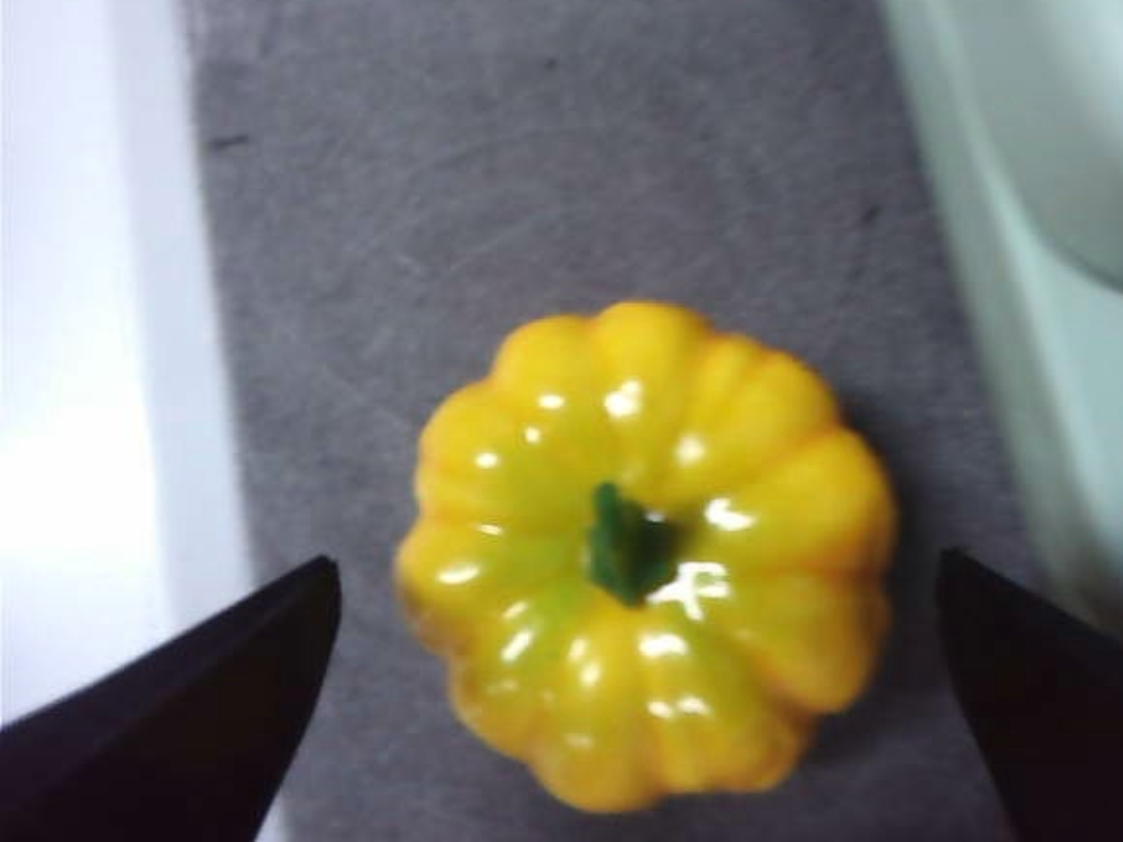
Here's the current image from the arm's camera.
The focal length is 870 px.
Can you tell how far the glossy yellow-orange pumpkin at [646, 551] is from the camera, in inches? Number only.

4.8

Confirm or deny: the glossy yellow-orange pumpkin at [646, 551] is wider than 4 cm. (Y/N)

Y

